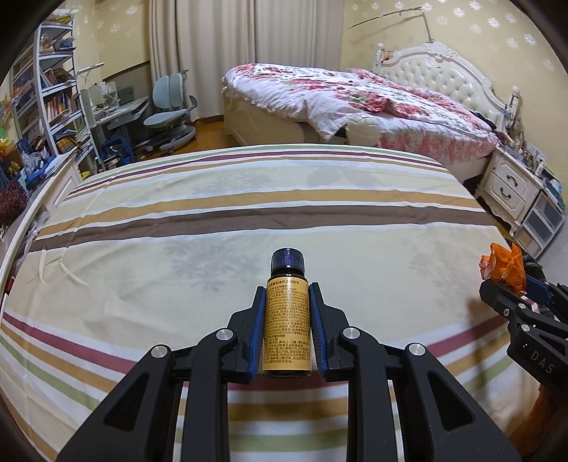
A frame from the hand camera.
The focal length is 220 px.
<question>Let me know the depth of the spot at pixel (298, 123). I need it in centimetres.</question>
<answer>About 72.2 centimetres from the camera.</answer>
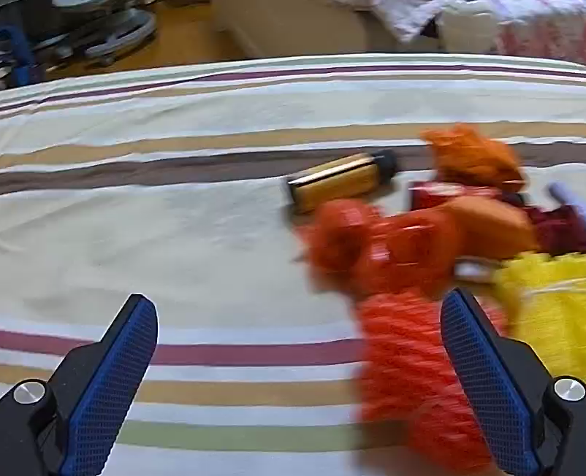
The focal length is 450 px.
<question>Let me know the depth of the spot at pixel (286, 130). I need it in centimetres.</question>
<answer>About 32.9 centimetres from the camera.</answer>
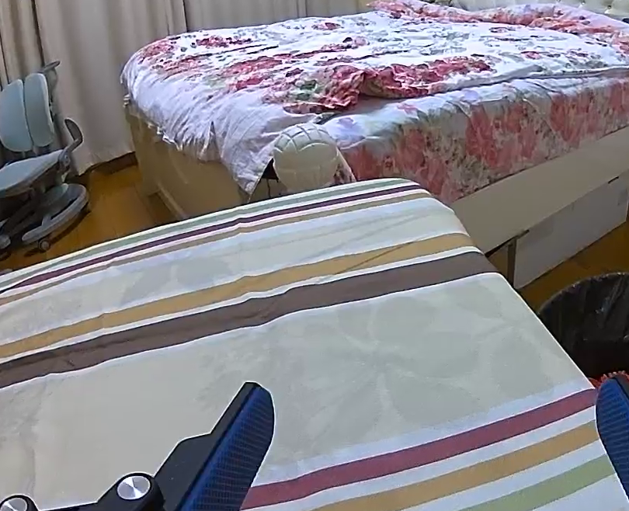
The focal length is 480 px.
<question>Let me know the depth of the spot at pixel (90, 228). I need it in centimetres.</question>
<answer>About 214.3 centimetres from the camera.</answer>
